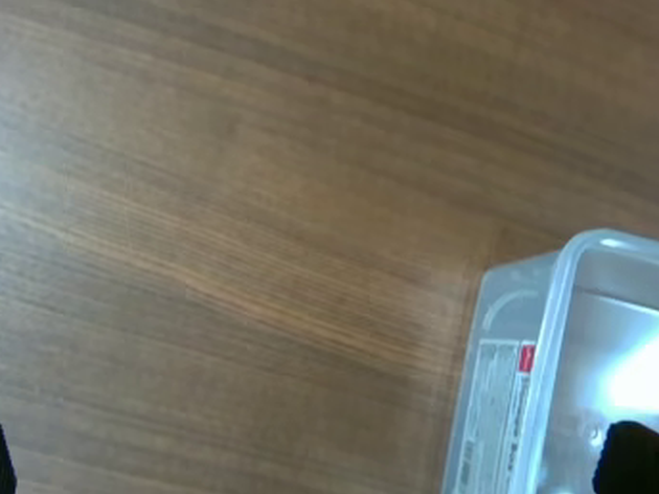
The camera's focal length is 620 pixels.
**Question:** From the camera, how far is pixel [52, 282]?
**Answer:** 30.9 centimeters

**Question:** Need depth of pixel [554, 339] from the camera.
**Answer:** 25.7 centimeters

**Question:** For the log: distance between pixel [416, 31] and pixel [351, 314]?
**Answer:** 17.2 centimeters

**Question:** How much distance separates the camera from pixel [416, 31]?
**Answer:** 36.8 centimeters

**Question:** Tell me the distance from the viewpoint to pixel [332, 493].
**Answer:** 33.1 centimeters

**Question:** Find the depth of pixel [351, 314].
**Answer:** 34.2 centimeters

